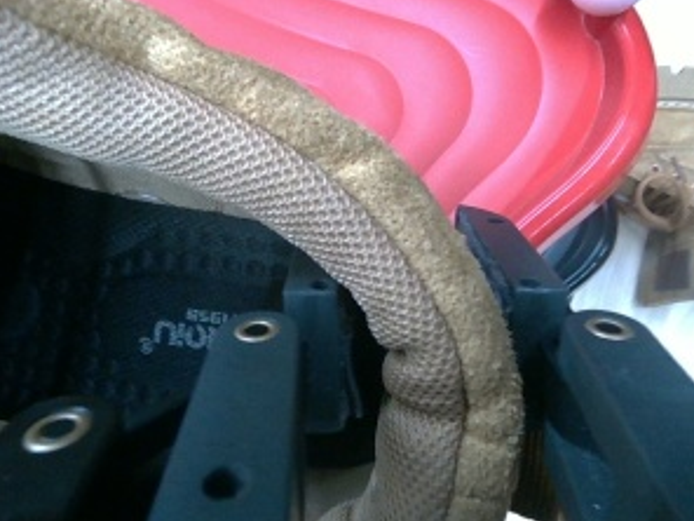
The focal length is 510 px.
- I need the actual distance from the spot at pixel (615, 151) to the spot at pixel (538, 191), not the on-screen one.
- Around 3.1 cm.
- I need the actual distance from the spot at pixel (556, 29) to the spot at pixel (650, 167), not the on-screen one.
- Around 24.7 cm.
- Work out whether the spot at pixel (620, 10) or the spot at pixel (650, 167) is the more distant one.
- The spot at pixel (650, 167).
